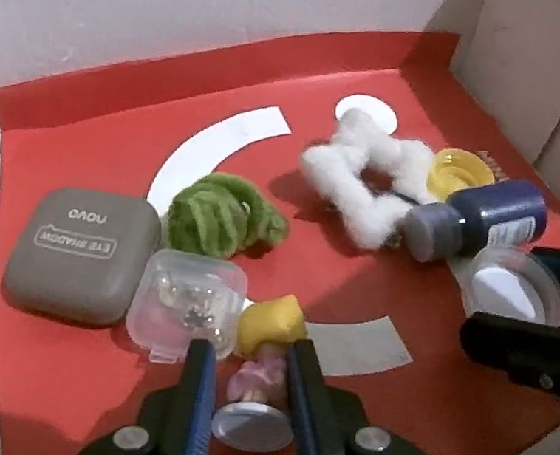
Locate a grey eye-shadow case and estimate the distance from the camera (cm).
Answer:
[84,255], 13.4 cm

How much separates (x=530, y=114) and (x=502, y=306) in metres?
0.120

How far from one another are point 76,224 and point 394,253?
116 millimetres

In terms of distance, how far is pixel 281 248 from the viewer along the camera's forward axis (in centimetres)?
16.8

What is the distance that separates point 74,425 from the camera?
11.9 cm

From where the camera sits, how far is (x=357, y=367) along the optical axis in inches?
5.57

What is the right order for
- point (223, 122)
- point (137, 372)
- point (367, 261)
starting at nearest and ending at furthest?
point (137, 372) < point (367, 261) < point (223, 122)

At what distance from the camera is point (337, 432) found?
81 mm

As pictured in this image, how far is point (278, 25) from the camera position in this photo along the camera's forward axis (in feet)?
0.671

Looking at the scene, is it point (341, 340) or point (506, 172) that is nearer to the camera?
point (341, 340)

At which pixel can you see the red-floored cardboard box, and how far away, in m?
(73, 392), 0.125 m

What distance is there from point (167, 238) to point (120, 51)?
0.308ft

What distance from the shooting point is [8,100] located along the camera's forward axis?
0.574ft

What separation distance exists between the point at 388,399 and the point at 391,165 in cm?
9.5

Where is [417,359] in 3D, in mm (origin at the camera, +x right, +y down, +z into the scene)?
(47, 44, 145)

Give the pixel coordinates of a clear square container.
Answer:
(188, 311)

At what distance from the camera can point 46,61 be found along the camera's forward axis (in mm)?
172

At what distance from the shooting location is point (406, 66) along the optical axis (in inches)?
9.74

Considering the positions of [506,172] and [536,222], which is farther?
[506,172]

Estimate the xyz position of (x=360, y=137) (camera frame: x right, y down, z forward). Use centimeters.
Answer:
(3.3, -3.7, 18.3)
